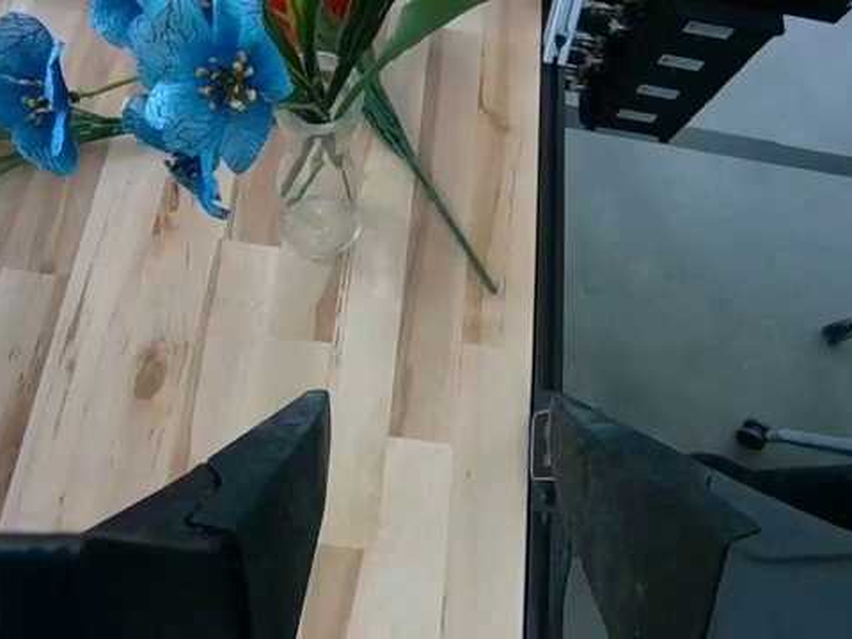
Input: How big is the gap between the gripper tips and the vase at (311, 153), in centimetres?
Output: 24.0 cm.
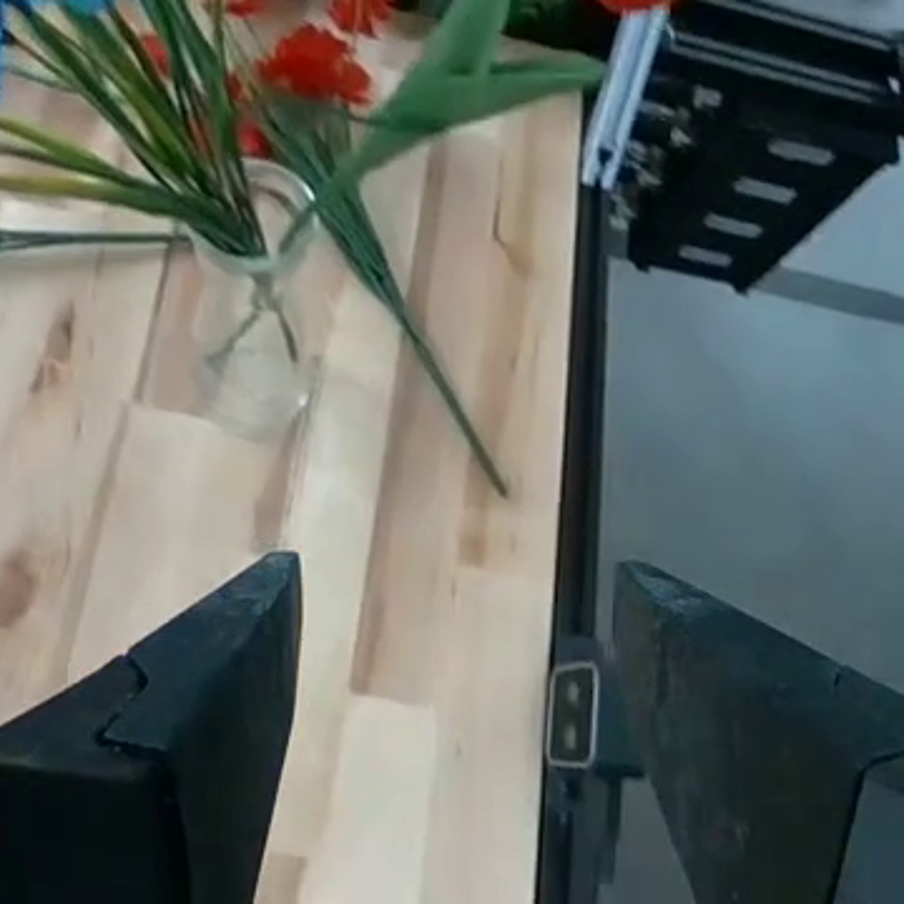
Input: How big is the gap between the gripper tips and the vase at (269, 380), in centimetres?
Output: 32.1 cm.
